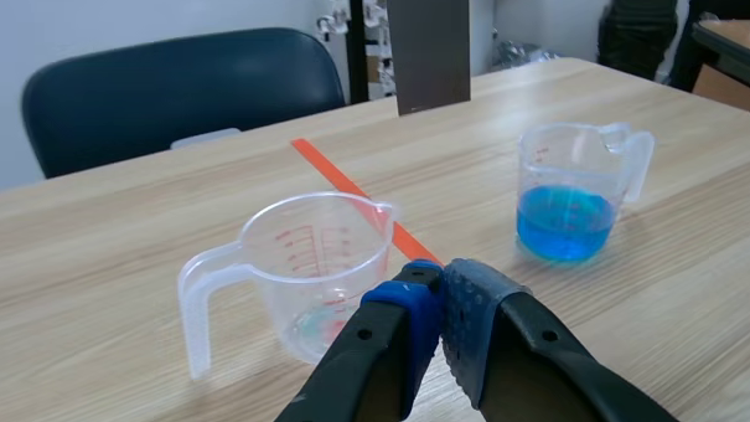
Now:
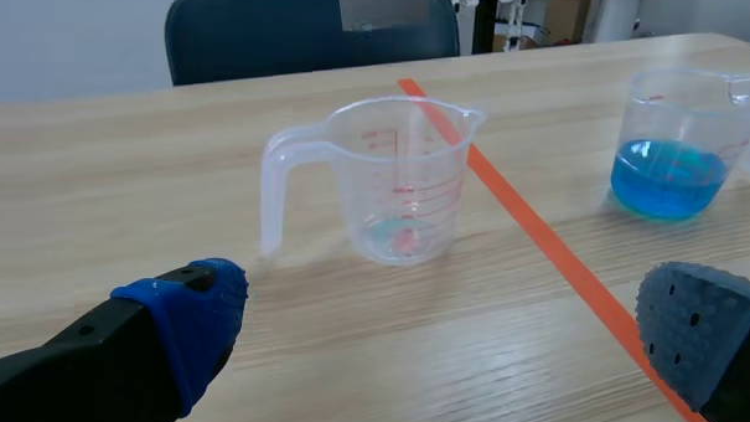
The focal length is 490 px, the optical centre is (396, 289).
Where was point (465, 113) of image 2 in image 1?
[378, 207]
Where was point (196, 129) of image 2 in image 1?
[83, 231]
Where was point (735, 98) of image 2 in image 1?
[609, 147]
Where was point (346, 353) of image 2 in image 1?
out of view
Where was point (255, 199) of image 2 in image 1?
[170, 308]
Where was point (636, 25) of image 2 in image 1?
[495, 35]
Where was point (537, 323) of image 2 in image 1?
hidden
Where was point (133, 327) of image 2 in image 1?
on the gripper
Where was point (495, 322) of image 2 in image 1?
[443, 406]
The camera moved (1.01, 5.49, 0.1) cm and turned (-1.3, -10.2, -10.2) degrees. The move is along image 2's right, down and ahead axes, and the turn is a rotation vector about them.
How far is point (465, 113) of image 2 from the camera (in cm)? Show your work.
Match in image 1: (378, 207)
Lens distortion: small
Without the rotation = (378, 207) rotated by (1.3, 10.2, 10.2) degrees = (482, 200)
Parallax in y = 200 - 113 = 87 px
Pixels from centre = 200 - 289 = -89 px
Depth = (focal length * move down - pixels from centre * move ahead) / parallax = (490 * 5.49 - (-89) * 0.1) / 87 = (2690.1 - (-8.9)) / 87 = 2699 / 87 = 31.0 cm
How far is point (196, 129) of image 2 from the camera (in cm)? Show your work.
Match in image 1: (83, 231)
Lens distortion: small
Without the rotation = (83, 231) rotated by (1.3, 10.2, 10.2) degrees = (207, 183)
Parallax in y = 183 - 129 = 54 px
Pixels from centre = 183 - 289 = -106 px
Depth = (focal length * move down - pixels from centre * move ahead) / parallax = (490 * 5.49 - (-106) * 0.1) / 54 = (2690.1 - (-10.6)) / 54 = 2700.7 / 54 = 50.0 cm
